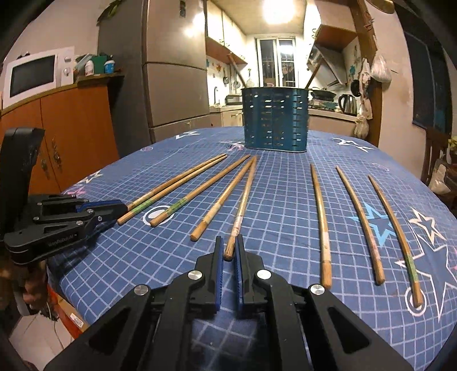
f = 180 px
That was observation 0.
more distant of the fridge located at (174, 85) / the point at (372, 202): The fridge located at (174, 85)
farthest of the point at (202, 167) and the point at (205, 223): The point at (202, 167)
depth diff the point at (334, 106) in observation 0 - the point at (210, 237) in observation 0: 1424mm
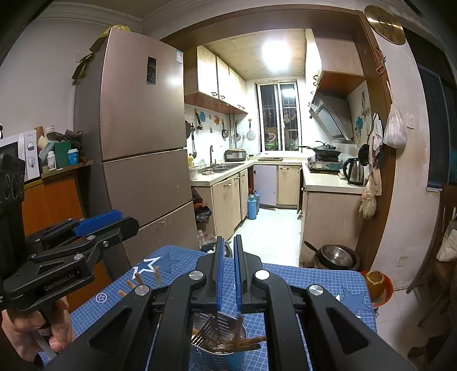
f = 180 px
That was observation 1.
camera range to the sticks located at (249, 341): 140mm
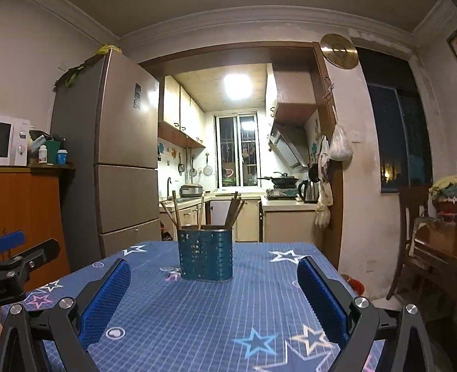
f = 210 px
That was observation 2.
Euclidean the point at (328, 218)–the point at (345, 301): 1521mm
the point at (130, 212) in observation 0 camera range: 179mm
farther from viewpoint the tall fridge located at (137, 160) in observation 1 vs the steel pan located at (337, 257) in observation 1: The steel pan
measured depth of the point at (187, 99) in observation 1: 1749mm
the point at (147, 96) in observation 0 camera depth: 698mm
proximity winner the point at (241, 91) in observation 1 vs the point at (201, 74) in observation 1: The point at (201, 74) in observation 1
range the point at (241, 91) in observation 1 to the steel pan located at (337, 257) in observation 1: 2749mm
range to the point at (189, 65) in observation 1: 1442mm
